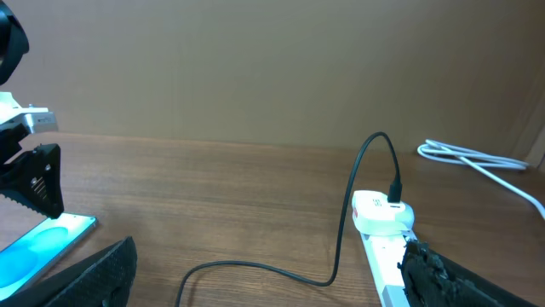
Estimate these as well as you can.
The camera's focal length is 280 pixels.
If the gripper moves 90 mm in the direction it points, is it still short of the phone, or not?

Yes

Is the phone positioned to the left or right of the gripper in this frame?

Left

